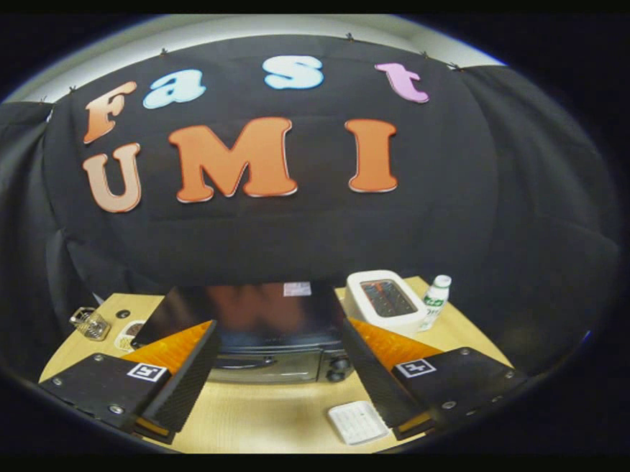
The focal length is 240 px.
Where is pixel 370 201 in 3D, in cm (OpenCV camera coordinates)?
(15.8, -11.0, 64.1)

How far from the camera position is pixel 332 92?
50.7 centimetres

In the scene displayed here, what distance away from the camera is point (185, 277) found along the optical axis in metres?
0.665

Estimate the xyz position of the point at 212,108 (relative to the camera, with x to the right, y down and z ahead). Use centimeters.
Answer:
(-24.6, -38.1, 47.8)

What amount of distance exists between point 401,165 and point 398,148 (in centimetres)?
5.7

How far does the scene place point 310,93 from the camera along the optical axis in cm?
50.1

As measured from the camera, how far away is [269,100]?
1.616 ft

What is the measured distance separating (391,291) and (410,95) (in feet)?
2.028

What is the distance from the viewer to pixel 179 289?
17.66 inches

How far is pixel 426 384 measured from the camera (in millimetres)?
60

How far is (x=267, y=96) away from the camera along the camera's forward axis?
1.600 ft

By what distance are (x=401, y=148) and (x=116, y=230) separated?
931mm

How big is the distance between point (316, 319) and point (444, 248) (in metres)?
0.603

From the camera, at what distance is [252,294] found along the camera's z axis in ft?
1.394

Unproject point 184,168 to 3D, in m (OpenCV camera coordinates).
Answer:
(-0.338, -0.212, 0.532)

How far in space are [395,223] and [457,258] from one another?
1.103 feet

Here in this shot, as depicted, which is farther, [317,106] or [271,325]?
[317,106]

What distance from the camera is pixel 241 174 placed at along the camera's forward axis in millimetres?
562

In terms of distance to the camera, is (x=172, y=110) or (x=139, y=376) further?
(x=172, y=110)

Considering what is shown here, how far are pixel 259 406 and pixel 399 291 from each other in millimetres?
392

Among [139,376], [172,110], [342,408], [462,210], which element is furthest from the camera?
[462,210]

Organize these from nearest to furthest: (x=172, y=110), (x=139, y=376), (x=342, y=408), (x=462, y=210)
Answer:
(x=139, y=376) → (x=342, y=408) → (x=172, y=110) → (x=462, y=210)

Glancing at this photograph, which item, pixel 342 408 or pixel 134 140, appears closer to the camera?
pixel 342 408
